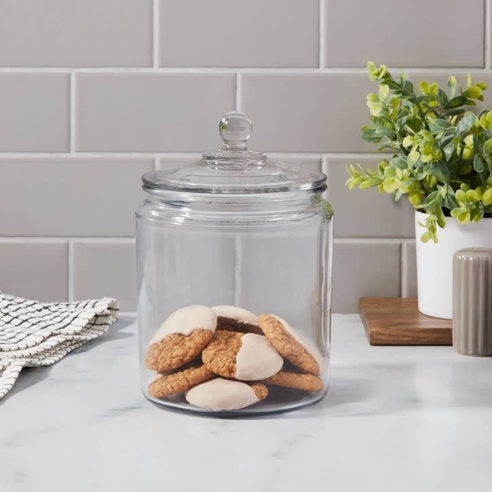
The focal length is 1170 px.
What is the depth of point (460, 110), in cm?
115.1
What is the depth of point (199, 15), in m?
1.185
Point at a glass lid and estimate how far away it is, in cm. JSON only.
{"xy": [234, 168], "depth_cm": 91.5}
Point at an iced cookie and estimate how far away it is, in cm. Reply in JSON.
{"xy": [226, 394], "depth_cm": 87.1}
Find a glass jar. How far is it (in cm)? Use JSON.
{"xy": [234, 283], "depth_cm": 96.0}
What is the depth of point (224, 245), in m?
0.966
